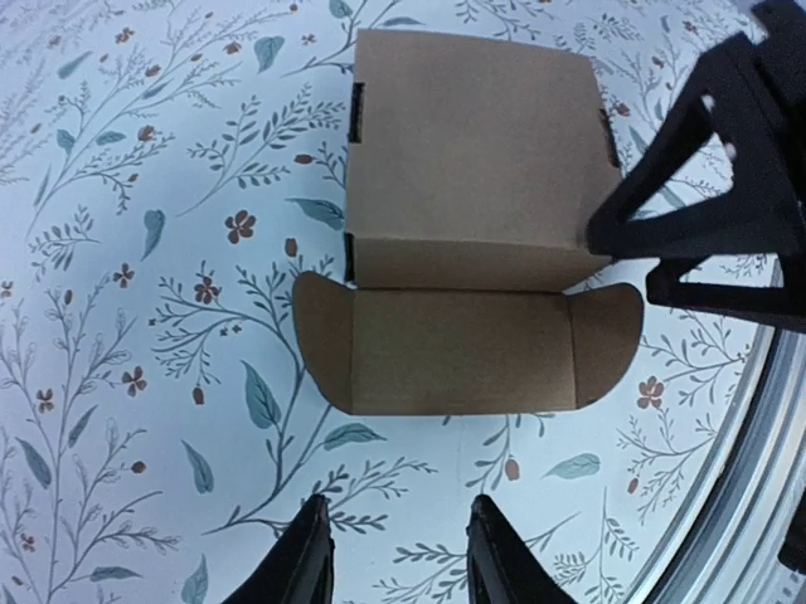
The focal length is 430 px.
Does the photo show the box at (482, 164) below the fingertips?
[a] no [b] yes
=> [a] no
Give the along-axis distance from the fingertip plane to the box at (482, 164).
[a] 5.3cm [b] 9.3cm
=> [b] 9.3cm
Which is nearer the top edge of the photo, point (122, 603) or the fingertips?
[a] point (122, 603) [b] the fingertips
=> [b] the fingertips
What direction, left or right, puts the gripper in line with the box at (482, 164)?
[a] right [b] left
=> [a] right
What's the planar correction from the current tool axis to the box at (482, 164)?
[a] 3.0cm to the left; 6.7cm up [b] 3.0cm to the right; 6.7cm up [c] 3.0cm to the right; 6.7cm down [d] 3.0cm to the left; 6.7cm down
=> [b] 3.0cm to the right; 6.7cm up
